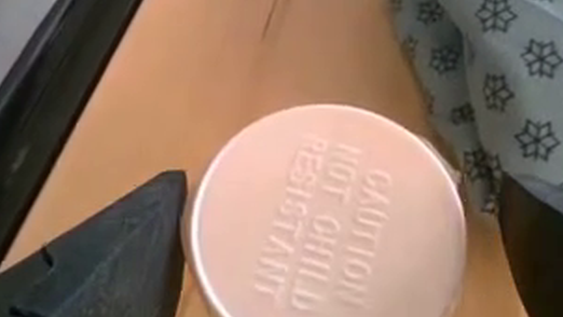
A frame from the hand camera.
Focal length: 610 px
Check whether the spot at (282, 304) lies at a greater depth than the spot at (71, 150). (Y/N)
N

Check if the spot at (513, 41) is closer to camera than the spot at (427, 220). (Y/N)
N

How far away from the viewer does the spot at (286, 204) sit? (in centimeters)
9.6 cm

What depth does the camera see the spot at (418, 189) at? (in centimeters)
9.7 cm

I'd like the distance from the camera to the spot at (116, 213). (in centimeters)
8.7 cm

